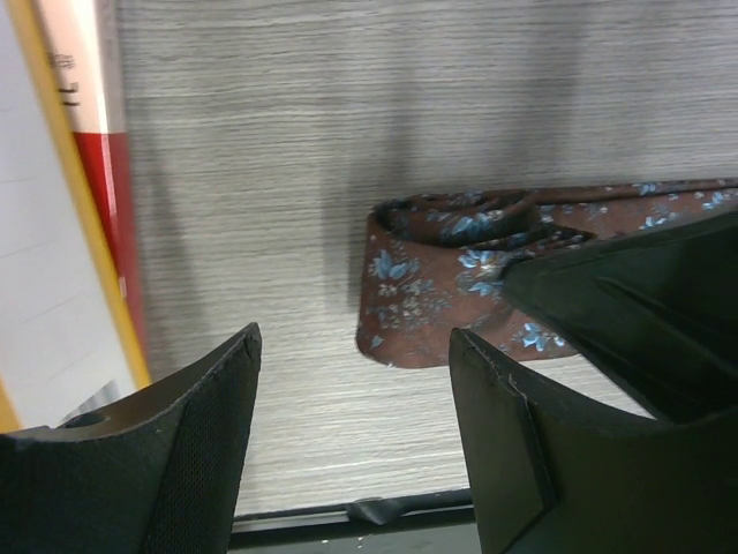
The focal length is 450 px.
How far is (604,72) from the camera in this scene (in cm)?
20.9

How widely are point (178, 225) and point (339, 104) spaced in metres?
0.09

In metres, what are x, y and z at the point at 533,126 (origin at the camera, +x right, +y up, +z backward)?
(0.077, 0.072, -0.213)

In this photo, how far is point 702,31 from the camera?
0.683 feet

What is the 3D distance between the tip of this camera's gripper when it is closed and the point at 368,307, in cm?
4.3

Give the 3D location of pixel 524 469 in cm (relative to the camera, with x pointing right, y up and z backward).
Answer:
(2.8, -3.5, -8.2)

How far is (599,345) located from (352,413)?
14.7 cm

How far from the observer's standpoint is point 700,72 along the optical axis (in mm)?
214

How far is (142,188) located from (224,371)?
132 mm

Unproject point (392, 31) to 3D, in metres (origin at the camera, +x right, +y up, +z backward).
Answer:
(0.010, 0.106, -0.192)

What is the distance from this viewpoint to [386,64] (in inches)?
7.73

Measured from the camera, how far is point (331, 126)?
20.2 cm

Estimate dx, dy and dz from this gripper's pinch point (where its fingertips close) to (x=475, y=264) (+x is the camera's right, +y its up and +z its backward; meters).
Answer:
(0.042, 0.024, -0.017)

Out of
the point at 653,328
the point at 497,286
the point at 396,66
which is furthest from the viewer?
the point at 396,66

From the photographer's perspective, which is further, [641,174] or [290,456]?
[290,456]

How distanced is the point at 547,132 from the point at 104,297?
0.675ft

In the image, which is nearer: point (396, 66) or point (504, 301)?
point (504, 301)

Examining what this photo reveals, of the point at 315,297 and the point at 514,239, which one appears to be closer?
the point at 514,239

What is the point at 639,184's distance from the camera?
0.23 m

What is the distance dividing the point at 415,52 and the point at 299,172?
73 mm

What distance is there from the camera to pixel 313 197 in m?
0.21

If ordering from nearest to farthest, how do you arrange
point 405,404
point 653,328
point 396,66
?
1. point 653,328
2. point 396,66
3. point 405,404

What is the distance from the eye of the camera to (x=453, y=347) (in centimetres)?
14.1

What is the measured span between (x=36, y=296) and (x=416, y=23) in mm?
178

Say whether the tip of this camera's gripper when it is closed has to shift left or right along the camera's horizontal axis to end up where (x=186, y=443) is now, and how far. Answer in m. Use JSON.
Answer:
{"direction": "left", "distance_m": 0.030}

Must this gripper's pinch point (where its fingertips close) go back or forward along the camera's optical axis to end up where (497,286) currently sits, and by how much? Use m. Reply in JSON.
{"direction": "forward", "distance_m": 0.022}

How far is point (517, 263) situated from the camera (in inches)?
6.44
